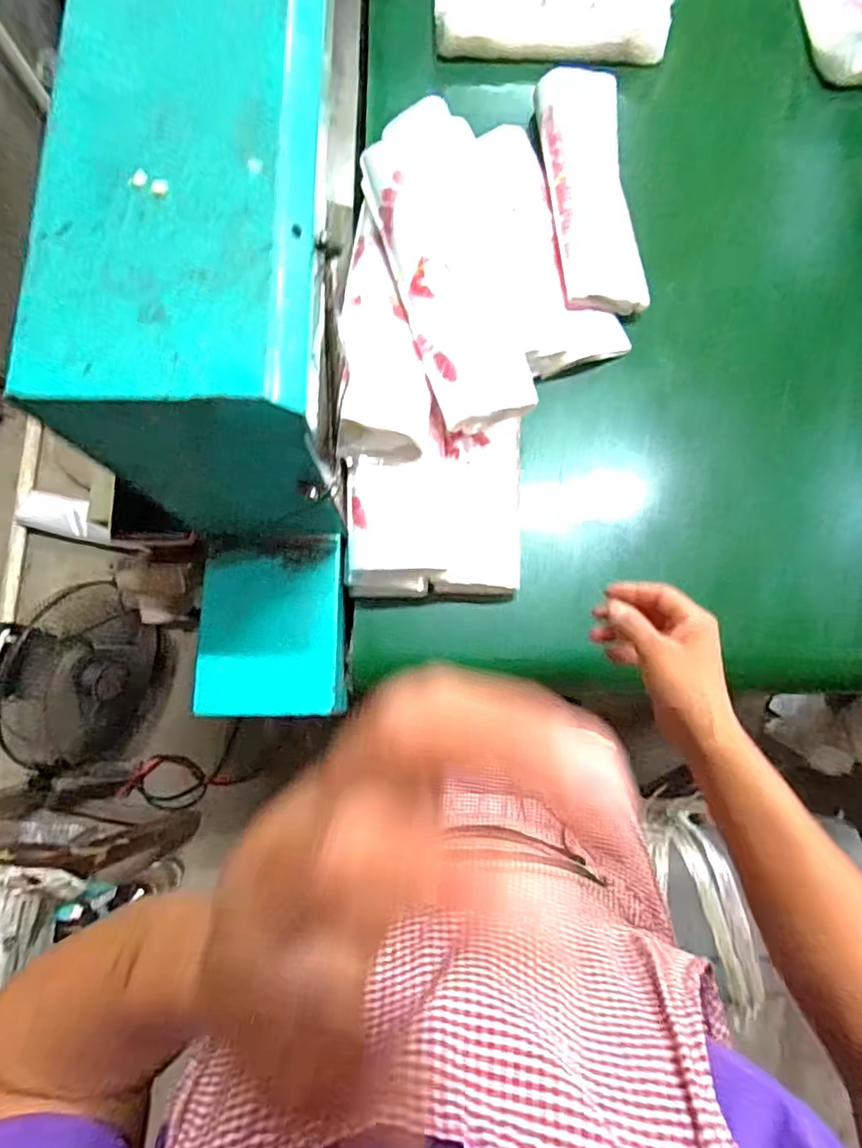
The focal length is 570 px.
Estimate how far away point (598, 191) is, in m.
0.648
